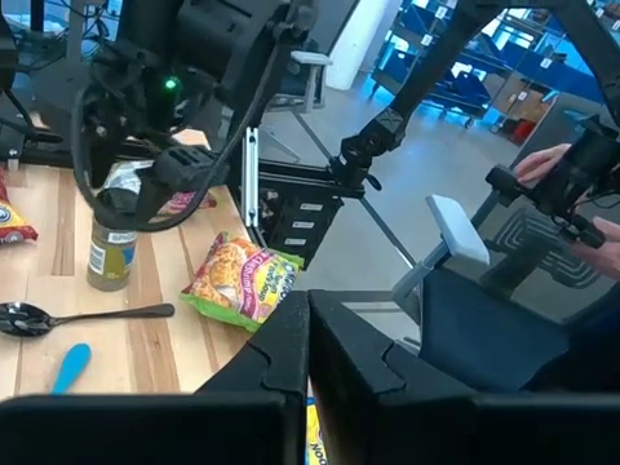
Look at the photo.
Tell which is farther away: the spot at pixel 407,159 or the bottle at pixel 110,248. the spot at pixel 407,159
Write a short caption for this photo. Robot arms at a cluttered wooden table
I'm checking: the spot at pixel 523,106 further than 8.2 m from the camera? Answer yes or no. no
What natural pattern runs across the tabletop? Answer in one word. Woodgrain
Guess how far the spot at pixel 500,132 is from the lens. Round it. 5.5 m
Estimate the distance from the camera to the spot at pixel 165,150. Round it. 0.3 m
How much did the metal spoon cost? The photo doesn't show the spoon's price, so I can't tell.
